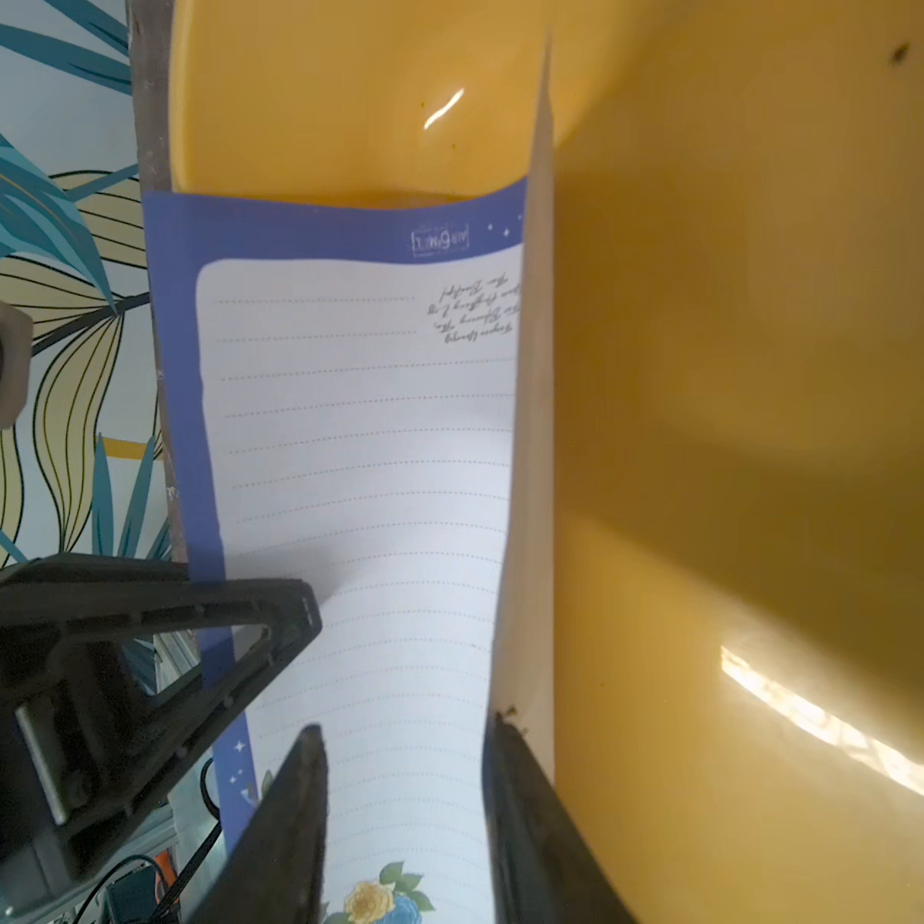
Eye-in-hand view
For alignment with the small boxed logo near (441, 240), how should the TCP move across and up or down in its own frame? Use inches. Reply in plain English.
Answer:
The in-plane displacement from the gripper axis to the small boxed logo near (441, 240) amounts to 0.4 in to the right and 2.9 in up.
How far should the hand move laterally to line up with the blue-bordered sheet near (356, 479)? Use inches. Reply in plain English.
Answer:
The arm's lateral step to align the jaws with the blue-bordered sheet near (356, 479) is 0.6 in to the left.
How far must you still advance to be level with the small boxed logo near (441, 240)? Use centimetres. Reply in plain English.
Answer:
Along the tool axis, the small boxed logo near (441, 240) sits beyond the tool tip by 9.4 cm.
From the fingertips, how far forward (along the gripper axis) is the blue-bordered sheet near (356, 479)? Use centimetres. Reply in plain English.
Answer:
Only counting the approach direction, the blue-bordered sheet near (356, 479) is forward of the fingertip plane by 7.6 cm.
